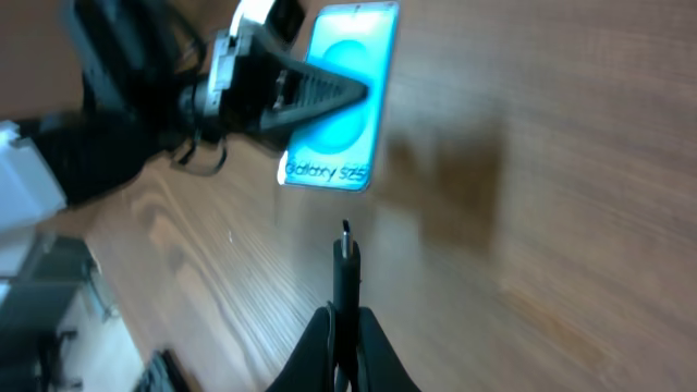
Looking at this photo, what's the depth of the spot at pixel (508, 375) in inches?
Answer:
About 11.4 inches
What is the depth value of the spot at pixel (82, 175) in inches?
Answer:
About 9.9 inches
How far away from the viewer does the spot at pixel (34, 50) sit in inches?
Answer:
About 21.2 inches
Can you tell how far the spot at pixel (194, 203) is from the camera in inches?
Answer:
About 22.4 inches
what is distance of the spot at pixel (395, 19) to the camera
Give it in inches.
Answer:
About 10.4 inches
How far from the spot at pixel (271, 377) is the spot at pixel (508, 375) in inches?
Answer:
About 10.4 inches
please estimate depth for the spot at pixel (241, 241)
Give it in inches.
Answer:
About 19.3 inches
